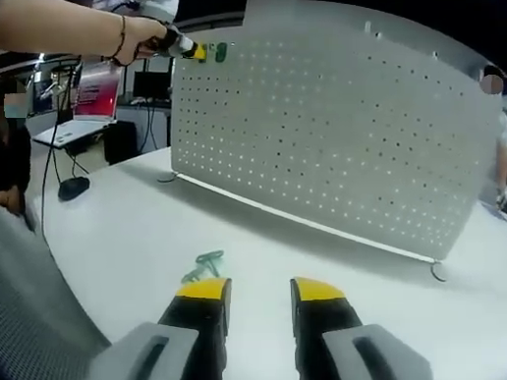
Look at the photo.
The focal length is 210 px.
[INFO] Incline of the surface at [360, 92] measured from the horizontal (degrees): 90 deg
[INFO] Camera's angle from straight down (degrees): 63 deg
